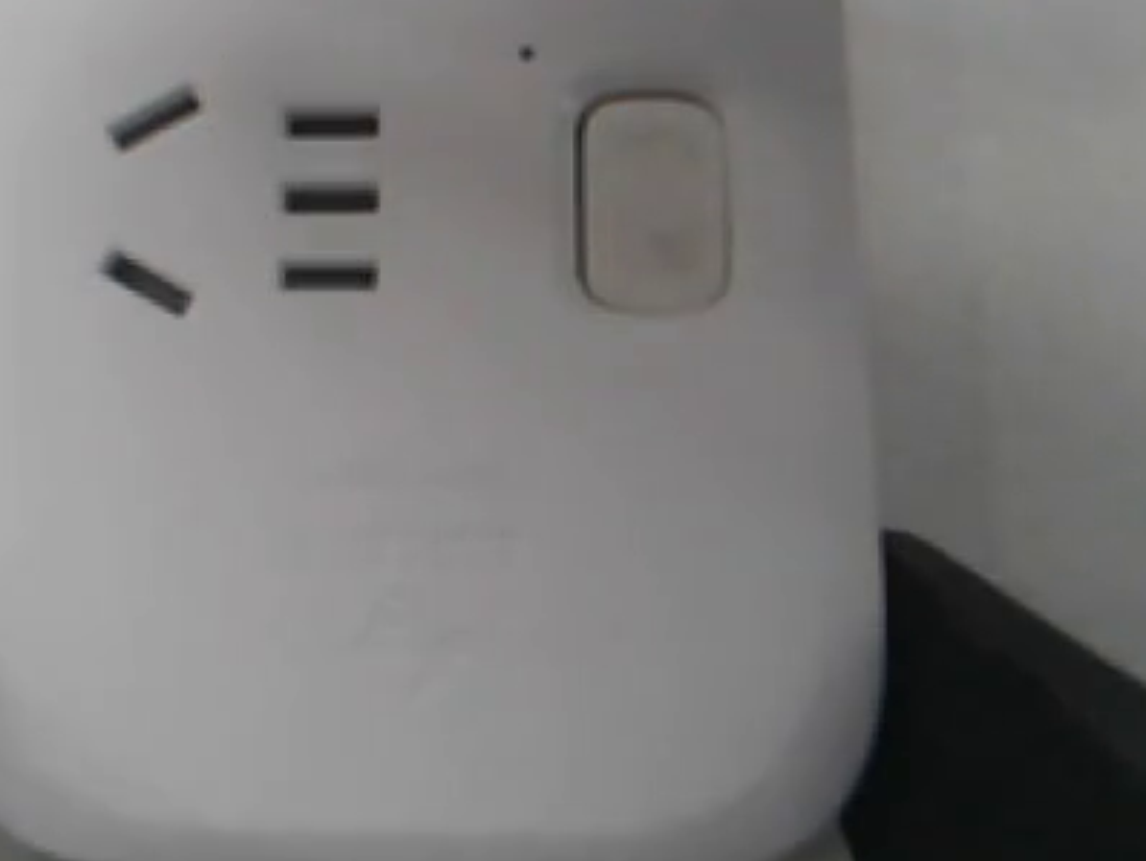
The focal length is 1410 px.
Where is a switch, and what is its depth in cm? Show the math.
Position in the image: (649, 151)
Edges: (653, 96), (653, 312)
Apparent span = 312 - 96 = 216 px
Physical span ~ 1.7 cm
Distance = focal length * physical span / apparent span = 1410 * 1.7 / 216 = 11.1 cm
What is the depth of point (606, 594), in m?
0.10
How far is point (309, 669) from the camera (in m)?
0.10
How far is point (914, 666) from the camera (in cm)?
10.6
